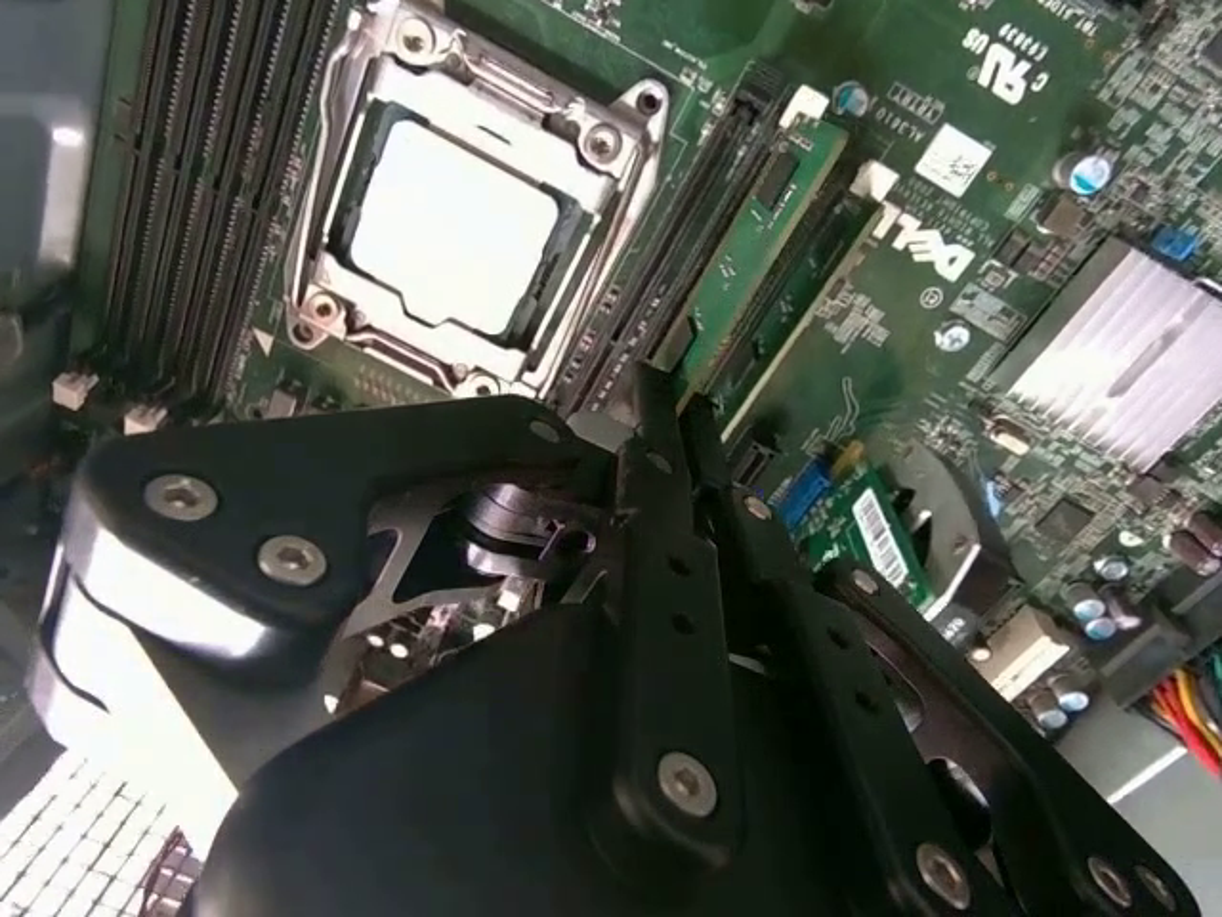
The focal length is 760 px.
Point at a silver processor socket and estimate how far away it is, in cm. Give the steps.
Location: (482, 195)
Edges: (416, 374), (513, 59)
Apparent size = √((513 - 416)² + (374 - 59)²) = 330 px
Real size ≈ 8.2 cm
Distance from the camera = focal length · real size / apparent size = 760 · 8.2 / 330 = 18.9 cm
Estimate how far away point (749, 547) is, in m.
0.12
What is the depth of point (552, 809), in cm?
6.6
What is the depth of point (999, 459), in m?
0.20
